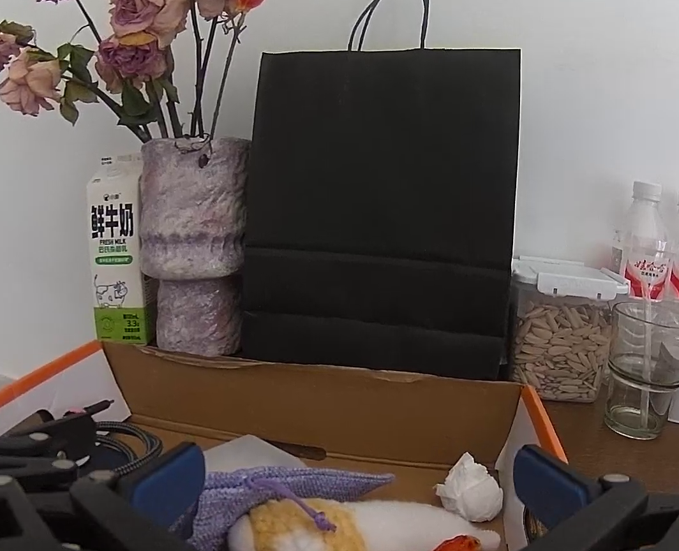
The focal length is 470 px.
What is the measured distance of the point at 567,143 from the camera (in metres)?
0.471

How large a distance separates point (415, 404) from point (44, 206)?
0.675 m

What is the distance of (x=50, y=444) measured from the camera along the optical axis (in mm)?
135

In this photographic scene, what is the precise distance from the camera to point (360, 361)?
1.480 ft

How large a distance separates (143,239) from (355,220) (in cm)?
23.0

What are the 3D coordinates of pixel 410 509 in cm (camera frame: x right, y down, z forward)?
(3.2, 10.5, 19.5)

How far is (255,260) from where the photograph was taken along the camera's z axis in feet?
1.513

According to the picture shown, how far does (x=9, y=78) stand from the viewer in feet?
1.197

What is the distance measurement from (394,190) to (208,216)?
18.8 cm

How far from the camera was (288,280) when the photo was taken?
1.499 ft

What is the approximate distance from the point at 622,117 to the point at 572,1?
15.0 centimetres

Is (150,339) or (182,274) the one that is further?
(150,339)

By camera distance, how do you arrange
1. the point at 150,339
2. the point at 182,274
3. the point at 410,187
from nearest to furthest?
the point at 410,187
the point at 182,274
the point at 150,339

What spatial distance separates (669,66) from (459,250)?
0.362 m

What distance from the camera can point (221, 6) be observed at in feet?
1.220

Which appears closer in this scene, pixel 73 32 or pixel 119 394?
pixel 119 394

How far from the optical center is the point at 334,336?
454 mm

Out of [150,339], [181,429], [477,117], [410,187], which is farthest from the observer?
[150,339]

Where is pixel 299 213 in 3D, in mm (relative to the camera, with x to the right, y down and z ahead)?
(-38, -59, 447)

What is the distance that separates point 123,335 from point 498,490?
1.537 ft

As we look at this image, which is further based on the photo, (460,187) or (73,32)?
(73,32)

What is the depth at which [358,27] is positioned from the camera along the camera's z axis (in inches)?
19.93

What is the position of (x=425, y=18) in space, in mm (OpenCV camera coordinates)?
(86, -276, 446)
